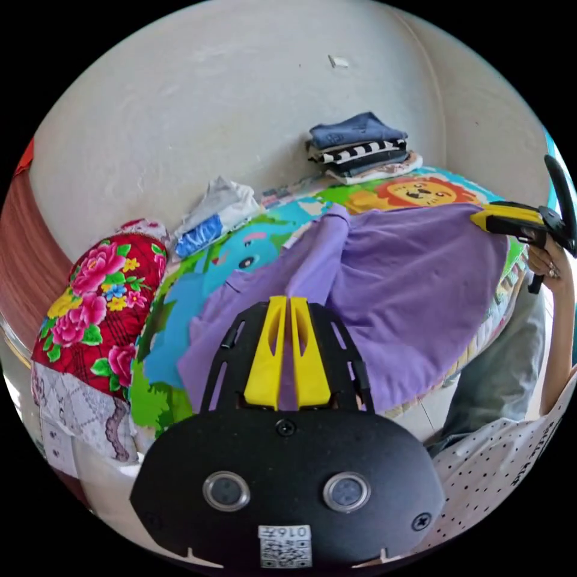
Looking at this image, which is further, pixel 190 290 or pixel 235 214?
pixel 235 214

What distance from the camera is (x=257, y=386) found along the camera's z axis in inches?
2.52

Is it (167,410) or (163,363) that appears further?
(163,363)

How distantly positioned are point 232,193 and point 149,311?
0.65 meters

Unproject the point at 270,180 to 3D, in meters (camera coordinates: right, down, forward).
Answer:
(-0.144, -0.741, 0.961)

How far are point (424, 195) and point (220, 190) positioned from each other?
3.127 feet

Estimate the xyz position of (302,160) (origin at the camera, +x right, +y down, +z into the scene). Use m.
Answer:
(0.069, -0.879, 0.912)

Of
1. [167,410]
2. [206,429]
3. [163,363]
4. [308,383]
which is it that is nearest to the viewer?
[206,429]

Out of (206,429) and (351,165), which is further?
(351,165)

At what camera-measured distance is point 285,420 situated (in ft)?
0.16

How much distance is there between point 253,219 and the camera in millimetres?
746

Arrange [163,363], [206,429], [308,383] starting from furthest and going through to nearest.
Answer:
[163,363]
[308,383]
[206,429]

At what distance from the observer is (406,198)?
490 millimetres

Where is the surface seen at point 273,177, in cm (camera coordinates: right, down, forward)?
(-12.4, -76.3, 95.1)

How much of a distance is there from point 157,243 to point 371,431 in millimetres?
1088

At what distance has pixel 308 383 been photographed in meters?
0.07

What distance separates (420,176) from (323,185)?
0.54m

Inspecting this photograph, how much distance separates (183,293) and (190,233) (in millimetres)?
324

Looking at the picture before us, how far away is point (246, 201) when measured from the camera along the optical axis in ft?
2.22

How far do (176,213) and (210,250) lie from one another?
57.8 cm

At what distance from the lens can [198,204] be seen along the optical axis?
919 millimetres

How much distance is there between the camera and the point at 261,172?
91.2 cm

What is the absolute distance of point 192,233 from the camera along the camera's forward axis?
2.234 feet
